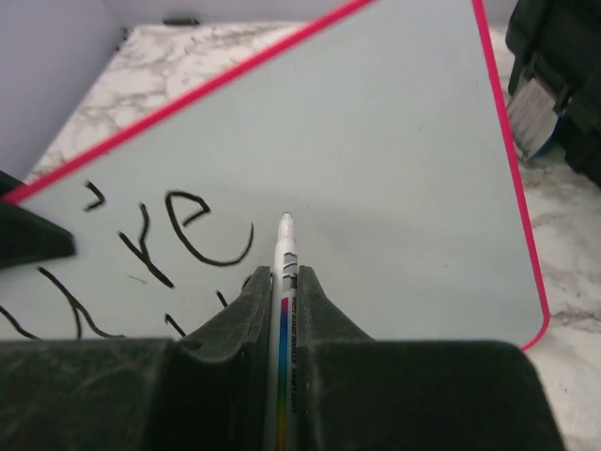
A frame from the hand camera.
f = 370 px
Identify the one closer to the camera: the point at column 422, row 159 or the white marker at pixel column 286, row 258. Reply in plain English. In the comparison between the point at column 422, row 159 and the white marker at pixel column 286, row 258, the closer to the camera is the white marker at pixel column 286, row 258.
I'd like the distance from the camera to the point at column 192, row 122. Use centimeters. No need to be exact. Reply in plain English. Seen from the camera, the point at column 192, row 122 lies at a depth of 18cm.
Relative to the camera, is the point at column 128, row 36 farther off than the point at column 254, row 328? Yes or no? yes
